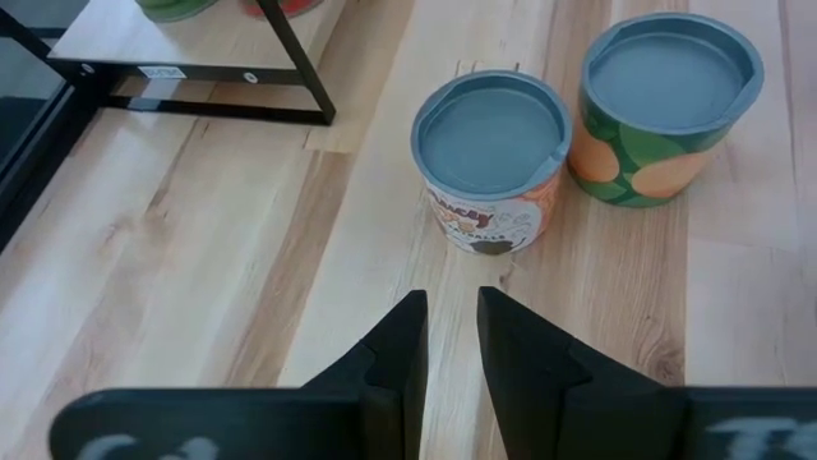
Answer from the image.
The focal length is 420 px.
Prompt: From the camera's angle, does the green-and-orange can located at <664, 102> head right if it's pushed at the orange-labelled can located at <492, 153>? Format: JSON
Response: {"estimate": "no"}

Prompt: Which one, the green-and-orange can located at <664, 102> or the orange-labelled can located at <492, 153>, is not the leftmost of the two? Format: JSON
Response: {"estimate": "the green-and-orange can"}

